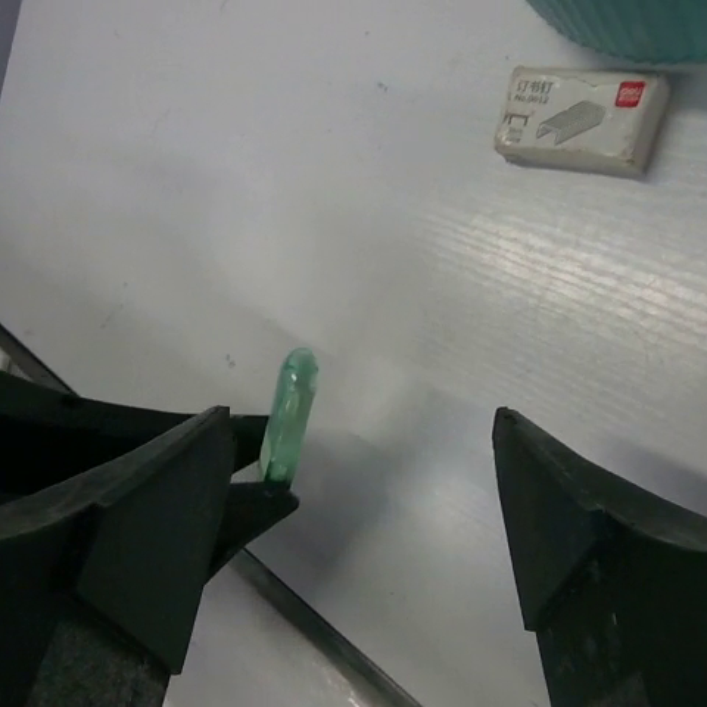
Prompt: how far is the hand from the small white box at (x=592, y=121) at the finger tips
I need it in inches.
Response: 5.2

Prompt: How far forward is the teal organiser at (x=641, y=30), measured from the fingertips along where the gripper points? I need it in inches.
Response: 3.5

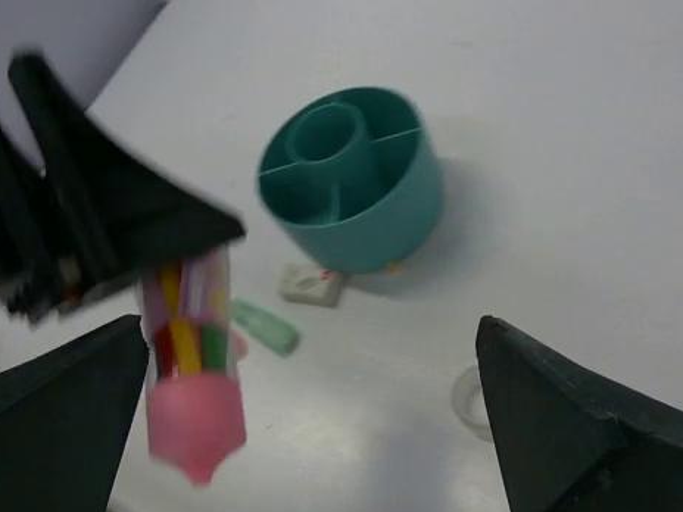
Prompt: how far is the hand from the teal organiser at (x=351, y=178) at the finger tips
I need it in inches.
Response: 12.8

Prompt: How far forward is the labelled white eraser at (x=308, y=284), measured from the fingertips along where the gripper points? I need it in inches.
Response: 9.1

